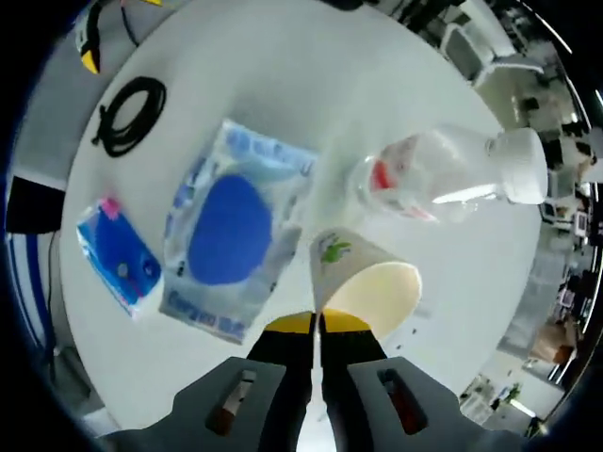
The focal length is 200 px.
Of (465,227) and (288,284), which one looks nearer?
(288,284)

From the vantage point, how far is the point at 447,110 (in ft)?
0.749

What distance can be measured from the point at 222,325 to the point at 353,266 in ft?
0.514

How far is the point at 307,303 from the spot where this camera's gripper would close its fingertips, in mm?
88

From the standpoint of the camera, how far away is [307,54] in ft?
0.604

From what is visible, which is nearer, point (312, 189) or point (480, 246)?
point (312, 189)

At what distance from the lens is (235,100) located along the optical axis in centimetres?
17.5

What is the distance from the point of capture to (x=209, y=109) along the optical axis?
0.170 meters

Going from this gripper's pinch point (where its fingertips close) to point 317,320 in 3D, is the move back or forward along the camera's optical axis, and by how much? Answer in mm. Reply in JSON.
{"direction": "back", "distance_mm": 33}

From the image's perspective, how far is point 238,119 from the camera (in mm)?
178

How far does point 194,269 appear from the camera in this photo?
17.1 centimetres

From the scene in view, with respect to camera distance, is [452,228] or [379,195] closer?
[379,195]

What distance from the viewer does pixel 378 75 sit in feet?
0.666

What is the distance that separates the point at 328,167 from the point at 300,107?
0.073 m

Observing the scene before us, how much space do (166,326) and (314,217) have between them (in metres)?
0.232

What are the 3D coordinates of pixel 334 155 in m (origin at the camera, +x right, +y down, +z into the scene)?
(0.024, -0.067, 0.200)

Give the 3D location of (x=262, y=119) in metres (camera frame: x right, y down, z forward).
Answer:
(-0.051, -0.104, 0.183)

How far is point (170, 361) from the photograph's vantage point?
0.578ft

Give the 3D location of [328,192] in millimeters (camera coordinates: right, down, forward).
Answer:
(16, -28, 201)

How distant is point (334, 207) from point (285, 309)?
12.2cm

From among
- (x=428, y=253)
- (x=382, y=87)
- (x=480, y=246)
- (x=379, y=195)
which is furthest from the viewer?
(x=480, y=246)

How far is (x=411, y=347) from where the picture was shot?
247mm

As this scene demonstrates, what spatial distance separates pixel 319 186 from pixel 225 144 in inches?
4.07

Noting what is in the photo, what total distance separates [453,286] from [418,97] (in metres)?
0.297

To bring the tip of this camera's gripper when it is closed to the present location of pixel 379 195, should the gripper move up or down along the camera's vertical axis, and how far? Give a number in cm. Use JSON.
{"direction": "up", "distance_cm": 7.3}

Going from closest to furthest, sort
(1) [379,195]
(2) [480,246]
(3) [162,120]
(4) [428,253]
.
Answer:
1. (1) [379,195]
2. (3) [162,120]
3. (4) [428,253]
4. (2) [480,246]

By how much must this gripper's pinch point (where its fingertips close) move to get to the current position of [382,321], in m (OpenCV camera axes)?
(0.036, 0.012, -0.013)
